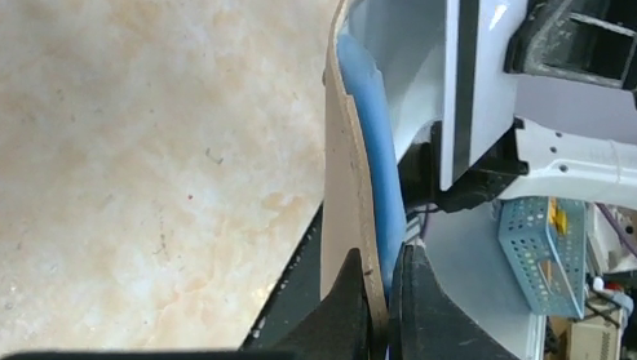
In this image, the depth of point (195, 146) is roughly 0.397 m.
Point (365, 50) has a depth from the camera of 0.147 m.
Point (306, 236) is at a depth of 0.479 m.
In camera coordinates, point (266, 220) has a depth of 0.442 m.
